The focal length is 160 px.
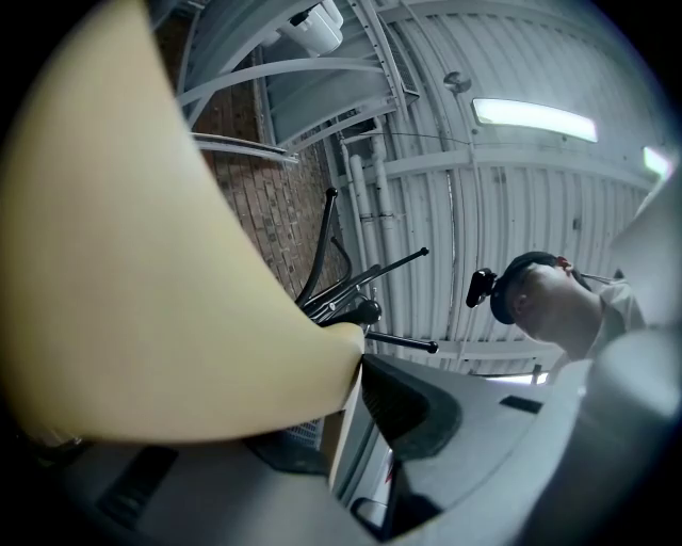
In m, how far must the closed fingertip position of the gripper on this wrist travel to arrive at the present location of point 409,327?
2.085

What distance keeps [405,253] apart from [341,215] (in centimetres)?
76.5

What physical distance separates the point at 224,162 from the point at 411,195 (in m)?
1.486

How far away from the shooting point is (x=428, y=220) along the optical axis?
140.3cm

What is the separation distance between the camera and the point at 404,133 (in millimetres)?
1157

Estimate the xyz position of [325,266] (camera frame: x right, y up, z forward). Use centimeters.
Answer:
(-12.4, 6.6, 118.5)

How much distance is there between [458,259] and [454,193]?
0.632 meters

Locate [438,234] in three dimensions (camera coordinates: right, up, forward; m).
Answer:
(0.933, 0.397, 1.396)

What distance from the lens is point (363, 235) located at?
129.0 centimetres

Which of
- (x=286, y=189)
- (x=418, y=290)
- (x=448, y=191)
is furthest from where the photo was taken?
(x=418, y=290)

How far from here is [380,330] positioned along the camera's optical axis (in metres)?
1.615

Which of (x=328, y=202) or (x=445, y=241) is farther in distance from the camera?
(x=445, y=241)

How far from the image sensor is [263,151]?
0.584 metres

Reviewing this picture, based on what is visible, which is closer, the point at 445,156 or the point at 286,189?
the point at 286,189

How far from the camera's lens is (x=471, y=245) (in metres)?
1.279

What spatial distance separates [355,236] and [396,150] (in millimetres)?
932

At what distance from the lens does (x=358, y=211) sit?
1229 mm

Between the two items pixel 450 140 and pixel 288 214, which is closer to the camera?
pixel 288 214

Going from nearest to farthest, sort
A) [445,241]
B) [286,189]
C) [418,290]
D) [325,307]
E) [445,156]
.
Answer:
[325,307]
[286,189]
[445,156]
[445,241]
[418,290]

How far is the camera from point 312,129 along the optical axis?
102.0 centimetres

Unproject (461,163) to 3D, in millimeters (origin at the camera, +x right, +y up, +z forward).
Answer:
(954, 889, 950)

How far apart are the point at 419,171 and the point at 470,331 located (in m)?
1.826

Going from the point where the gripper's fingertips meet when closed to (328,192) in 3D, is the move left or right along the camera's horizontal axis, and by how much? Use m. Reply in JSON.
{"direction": "left", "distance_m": 0.033}

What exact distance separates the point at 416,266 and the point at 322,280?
3.426 ft

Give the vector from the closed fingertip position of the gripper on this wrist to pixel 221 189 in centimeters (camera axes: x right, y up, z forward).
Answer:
(-50.4, 40.5, 41.0)

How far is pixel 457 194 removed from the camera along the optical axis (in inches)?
46.29

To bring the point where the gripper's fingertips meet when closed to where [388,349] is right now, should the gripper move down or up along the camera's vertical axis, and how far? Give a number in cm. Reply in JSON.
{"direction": "down", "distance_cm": 82.7}
